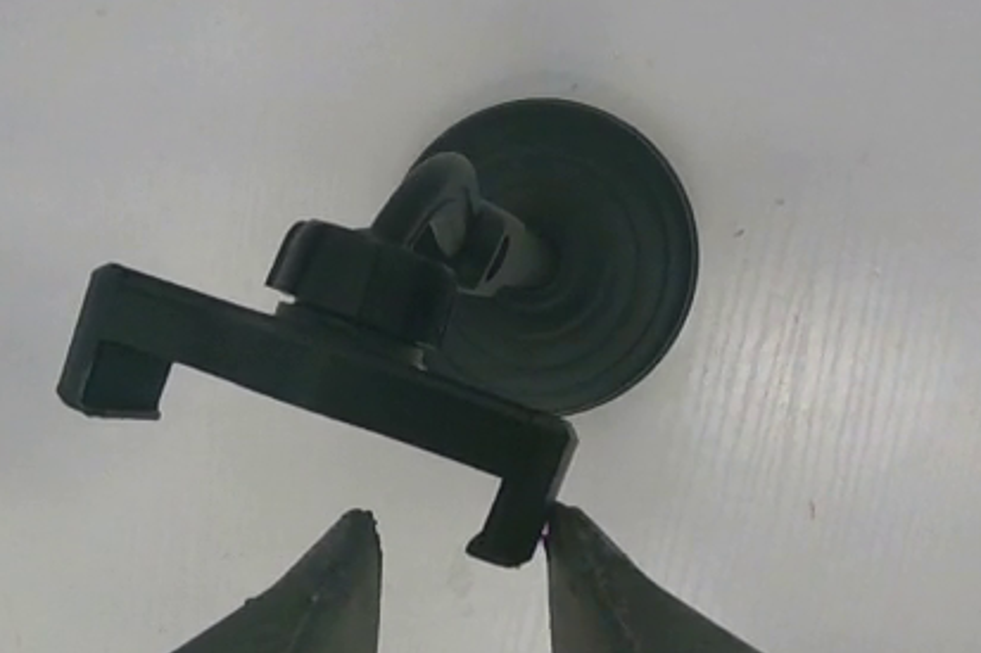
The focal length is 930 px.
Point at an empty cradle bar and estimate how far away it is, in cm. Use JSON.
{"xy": [302, 362], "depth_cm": 13.4}
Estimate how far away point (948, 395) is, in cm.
31.7
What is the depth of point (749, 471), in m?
0.33
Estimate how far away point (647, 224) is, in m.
0.32
